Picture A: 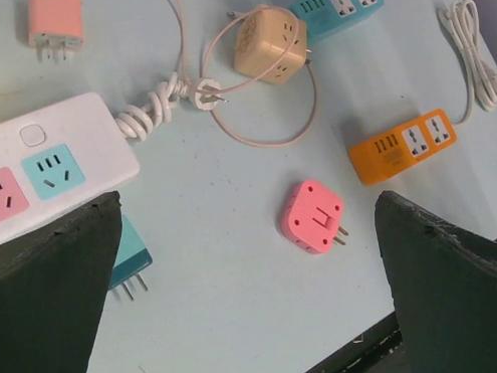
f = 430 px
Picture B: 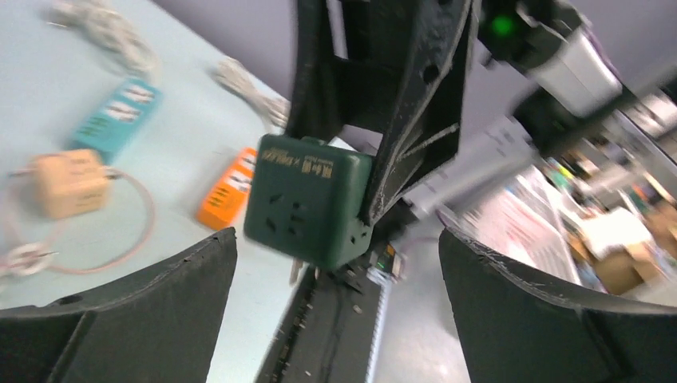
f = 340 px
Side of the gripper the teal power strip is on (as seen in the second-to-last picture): right
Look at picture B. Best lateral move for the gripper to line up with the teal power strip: left.
